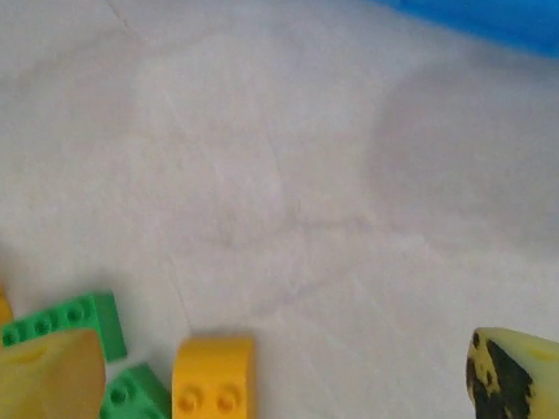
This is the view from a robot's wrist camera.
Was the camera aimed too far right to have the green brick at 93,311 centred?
yes

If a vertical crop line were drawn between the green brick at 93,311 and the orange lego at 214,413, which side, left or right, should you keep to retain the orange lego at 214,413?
right

